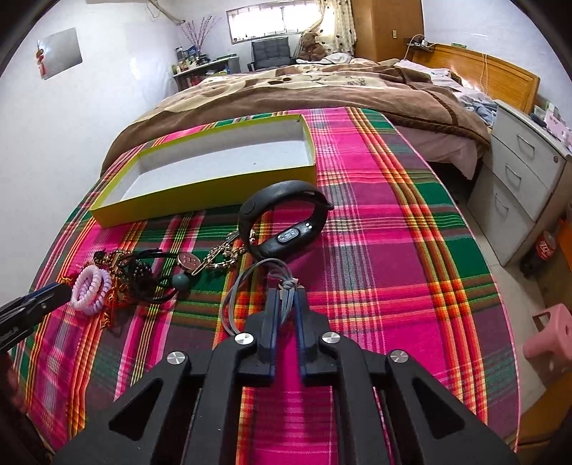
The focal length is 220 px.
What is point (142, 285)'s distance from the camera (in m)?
0.14

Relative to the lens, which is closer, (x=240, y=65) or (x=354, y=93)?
(x=354, y=93)

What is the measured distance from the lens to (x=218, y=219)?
0.19 metres

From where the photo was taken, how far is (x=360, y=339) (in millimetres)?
112

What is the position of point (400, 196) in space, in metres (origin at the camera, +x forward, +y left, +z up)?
(0.183, -0.109, 0.040)

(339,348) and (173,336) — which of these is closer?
(339,348)

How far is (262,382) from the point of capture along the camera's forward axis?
0.212 feet

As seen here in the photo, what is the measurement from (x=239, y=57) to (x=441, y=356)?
314.3 cm

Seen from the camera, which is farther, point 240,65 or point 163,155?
point 240,65

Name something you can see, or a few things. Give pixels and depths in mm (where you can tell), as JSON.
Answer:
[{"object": "empty yellow box", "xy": [200, 199], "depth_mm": 194}, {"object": "pink coil bracelet", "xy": [89, 290]}, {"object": "brown blanket", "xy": [322, 89], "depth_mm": 713}, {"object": "pink stool", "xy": [551, 340]}, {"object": "gold chain", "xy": [218, 256]}, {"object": "grey cord bracelet", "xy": [232, 297]}]

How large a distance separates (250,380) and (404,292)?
11.1cm

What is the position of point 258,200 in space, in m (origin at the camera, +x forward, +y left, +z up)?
(0.124, 0.015, 0.023)

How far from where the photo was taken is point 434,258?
0.14m

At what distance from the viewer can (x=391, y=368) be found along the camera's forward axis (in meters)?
0.06

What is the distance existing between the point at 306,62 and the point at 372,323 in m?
2.67

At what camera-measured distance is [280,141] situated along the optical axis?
0.28 m

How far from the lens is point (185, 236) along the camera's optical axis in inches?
7.34

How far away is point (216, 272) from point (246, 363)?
3.84 inches
